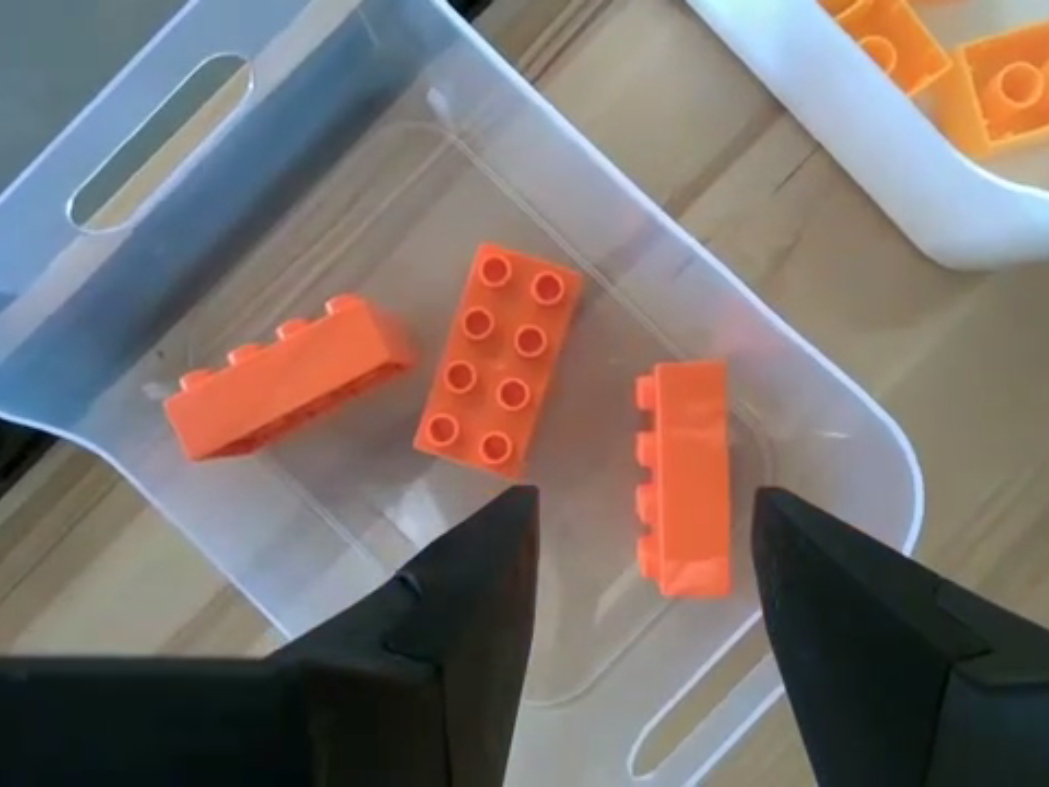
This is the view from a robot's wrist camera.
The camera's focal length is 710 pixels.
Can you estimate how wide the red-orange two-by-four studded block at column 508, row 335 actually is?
around 3 cm
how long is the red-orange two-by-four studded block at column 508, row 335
around 6 cm
